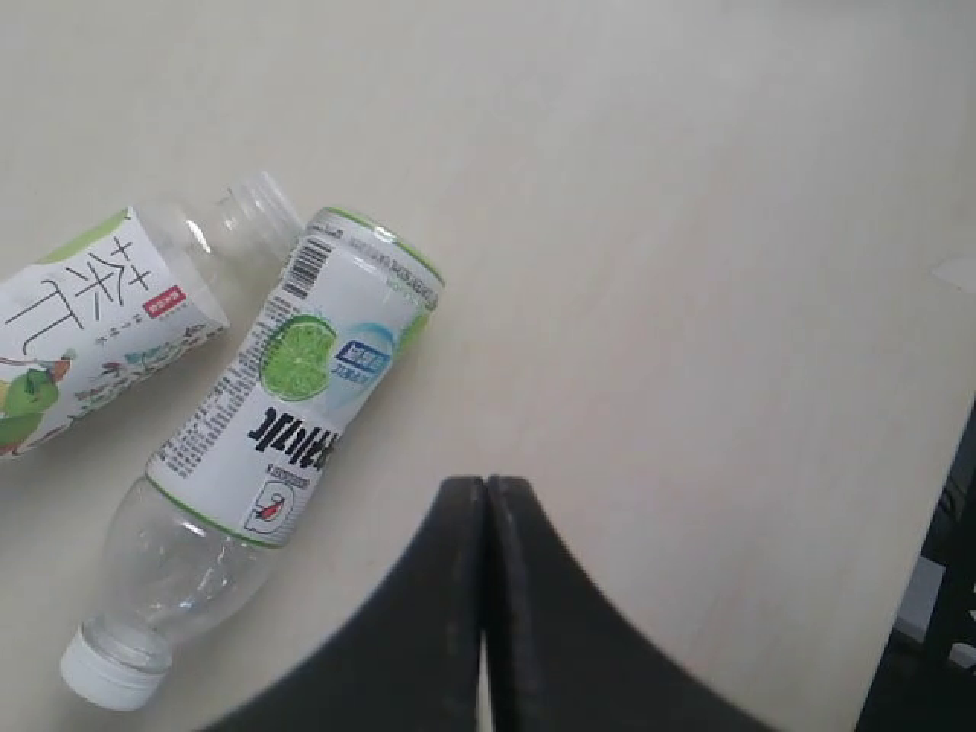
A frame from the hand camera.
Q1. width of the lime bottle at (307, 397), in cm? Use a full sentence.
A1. Measured across, the lime bottle at (307, 397) comes to 6.1 centimeters.

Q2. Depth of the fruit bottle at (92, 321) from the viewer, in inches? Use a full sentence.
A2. The camera is separated from the fruit bottle at (92, 321) by 12.3 inches.

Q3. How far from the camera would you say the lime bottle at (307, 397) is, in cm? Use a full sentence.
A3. The camera is separated from the lime bottle at (307, 397) by 31.0 centimeters.

